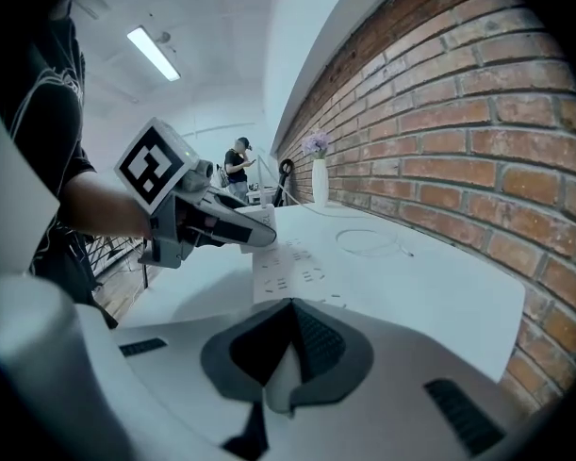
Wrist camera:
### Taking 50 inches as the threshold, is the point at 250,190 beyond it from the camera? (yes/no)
yes

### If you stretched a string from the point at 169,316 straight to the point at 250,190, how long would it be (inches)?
About 94 inches apart.

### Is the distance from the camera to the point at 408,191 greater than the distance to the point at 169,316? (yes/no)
yes

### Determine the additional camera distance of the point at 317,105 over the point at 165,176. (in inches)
Looks like 23 inches.

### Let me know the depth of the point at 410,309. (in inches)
It's 5 inches away.

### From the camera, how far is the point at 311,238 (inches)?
It's about 13 inches away.

